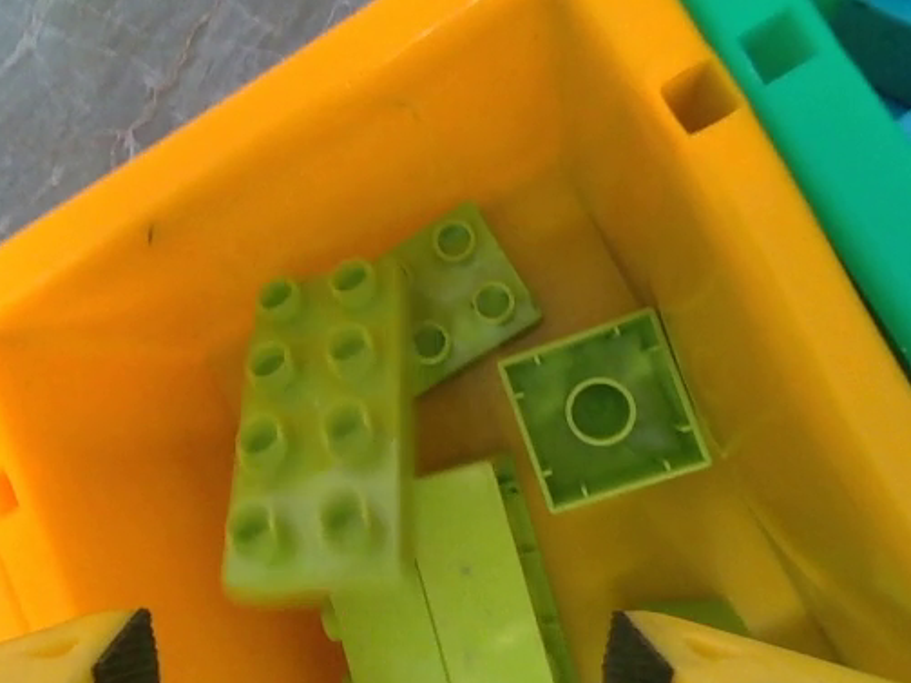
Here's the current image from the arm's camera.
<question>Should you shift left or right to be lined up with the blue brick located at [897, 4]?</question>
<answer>right</answer>
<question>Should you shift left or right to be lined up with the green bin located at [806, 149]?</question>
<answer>right</answer>
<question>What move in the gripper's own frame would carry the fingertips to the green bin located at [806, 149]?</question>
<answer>4.9 centimetres to the right; 6.1 centimetres up; 1.5 centimetres forward</answer>
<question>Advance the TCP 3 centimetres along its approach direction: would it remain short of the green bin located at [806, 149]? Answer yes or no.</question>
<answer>no</answer>
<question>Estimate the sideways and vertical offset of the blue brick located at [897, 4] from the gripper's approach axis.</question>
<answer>8.0 centimetres to the right; 7.7 centimetres up</answer>
